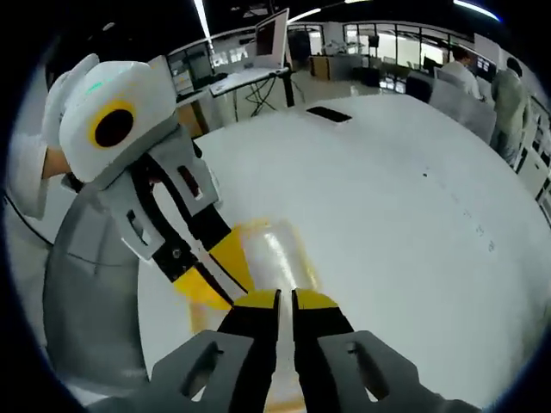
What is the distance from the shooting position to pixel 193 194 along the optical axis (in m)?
0.105

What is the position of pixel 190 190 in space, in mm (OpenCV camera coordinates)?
(-58, -12, 104)

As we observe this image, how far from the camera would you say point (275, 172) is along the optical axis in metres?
0.351

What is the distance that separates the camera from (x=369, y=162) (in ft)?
1.097

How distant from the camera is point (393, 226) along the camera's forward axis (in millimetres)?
235

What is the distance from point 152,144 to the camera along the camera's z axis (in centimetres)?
8.8

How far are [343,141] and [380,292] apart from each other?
0.340 metres

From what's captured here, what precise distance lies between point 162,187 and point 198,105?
182.8cm

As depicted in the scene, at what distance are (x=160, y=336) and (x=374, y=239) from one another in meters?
0.341

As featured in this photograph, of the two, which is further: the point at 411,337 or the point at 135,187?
the point at 411,337

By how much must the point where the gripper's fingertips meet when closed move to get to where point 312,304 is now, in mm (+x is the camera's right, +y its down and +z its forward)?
(6, -2, -35)

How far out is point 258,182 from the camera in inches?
13.31

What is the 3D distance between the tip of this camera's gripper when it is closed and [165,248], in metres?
0.096

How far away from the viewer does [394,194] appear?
27.1 cm

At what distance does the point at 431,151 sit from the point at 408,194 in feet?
0.723

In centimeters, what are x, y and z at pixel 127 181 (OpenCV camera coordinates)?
(-9.9, -1.8, 8.5)

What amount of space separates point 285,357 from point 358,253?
15.9 centimetres

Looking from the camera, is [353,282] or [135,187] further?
[353,282]

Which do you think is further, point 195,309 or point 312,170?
point 312,170

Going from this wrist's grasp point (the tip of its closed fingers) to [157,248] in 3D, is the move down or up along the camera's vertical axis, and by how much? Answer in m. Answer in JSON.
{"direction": "up", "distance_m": 0.031}

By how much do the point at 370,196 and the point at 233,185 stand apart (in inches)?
9.92

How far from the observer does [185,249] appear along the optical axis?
0.104 m

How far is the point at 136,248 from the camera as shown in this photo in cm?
8.7

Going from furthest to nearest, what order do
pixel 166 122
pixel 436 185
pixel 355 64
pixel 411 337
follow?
pixel 355 64
pixel 436 185
pixel 411 337
pixel 166 122

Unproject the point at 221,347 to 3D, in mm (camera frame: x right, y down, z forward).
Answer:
(-22, 50, 49)

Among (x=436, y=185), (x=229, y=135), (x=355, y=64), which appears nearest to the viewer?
(x=436, y=185)

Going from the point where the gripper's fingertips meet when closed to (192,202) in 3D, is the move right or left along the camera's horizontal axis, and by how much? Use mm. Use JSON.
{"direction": "left", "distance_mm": 68}
